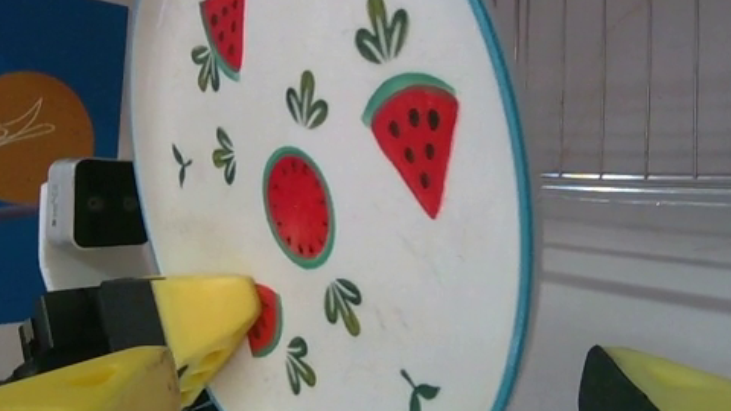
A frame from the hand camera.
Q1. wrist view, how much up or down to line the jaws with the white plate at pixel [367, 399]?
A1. Approximately 7.0 cm down.

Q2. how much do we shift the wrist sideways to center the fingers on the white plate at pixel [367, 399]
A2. Something like 0.4 cm left.

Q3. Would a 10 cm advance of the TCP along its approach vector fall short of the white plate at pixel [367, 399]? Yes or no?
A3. no

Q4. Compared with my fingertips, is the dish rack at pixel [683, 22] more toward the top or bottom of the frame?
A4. The dish rack at pixel [683, 22] is closer to the top edge than the fingertips.

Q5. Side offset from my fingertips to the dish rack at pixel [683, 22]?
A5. Looks like 19.4 cm right.

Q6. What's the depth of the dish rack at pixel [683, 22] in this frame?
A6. That's 38.0 cm.

